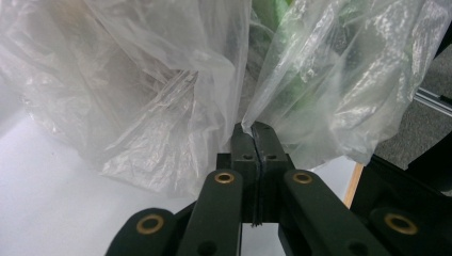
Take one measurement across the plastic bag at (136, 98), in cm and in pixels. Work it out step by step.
Physical size ≈ 9.6 cm
Endpoints: (25, 98), (239, 98)
Apparent size = 239 - 25 = 214 px
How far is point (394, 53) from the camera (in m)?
0.097
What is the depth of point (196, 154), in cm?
10.1
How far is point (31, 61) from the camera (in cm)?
10.4
